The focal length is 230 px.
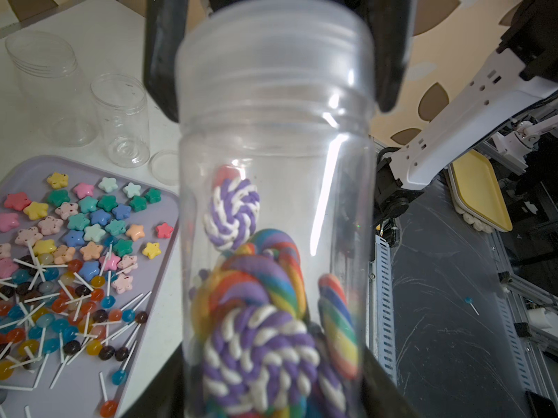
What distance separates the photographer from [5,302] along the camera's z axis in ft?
0.81

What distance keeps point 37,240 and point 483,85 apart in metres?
0.58

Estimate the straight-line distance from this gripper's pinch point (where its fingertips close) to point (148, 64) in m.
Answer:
0.10

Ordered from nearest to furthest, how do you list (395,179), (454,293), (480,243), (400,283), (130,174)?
(130,174)
(395,179)
(400,283)
(454,293)
(480,243)

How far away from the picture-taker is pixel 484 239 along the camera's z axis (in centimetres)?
70.8

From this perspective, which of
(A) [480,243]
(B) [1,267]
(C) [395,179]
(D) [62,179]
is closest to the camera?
(B) [1,267]

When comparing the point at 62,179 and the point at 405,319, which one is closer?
the point at 62,179

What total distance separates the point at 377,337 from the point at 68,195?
1.729ft

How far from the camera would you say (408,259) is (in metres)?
0.54

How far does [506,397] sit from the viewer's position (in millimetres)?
473

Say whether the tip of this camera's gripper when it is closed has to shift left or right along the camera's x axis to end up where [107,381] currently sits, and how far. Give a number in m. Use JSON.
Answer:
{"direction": "left", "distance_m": 0.189}

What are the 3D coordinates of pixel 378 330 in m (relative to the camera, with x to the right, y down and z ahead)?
(0.178, 0.205, 0.425)

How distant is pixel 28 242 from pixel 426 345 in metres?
0.64

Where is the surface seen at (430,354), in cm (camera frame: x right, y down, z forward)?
(28.3, 25.5, 44.6)

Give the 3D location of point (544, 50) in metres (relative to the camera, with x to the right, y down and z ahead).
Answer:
(0.271, -0.152, 0.246)

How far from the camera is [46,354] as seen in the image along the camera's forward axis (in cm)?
24.4

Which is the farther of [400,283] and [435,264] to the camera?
[435,264]

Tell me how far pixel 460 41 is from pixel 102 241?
0.77 metres

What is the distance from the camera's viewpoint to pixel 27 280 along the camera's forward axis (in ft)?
0.85

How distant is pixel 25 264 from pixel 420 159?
21.08 inches

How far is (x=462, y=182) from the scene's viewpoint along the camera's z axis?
73.3 cm

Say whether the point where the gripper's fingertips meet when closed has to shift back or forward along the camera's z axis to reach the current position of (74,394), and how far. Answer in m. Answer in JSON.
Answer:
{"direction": "forward", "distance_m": 0.145}

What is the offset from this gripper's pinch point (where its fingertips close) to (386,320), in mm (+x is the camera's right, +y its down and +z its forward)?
(202, 145, 345)

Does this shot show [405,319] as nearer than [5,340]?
No

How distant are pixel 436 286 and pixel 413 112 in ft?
1.40

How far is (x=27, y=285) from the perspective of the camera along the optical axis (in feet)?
0.84

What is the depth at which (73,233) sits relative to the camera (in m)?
0.30
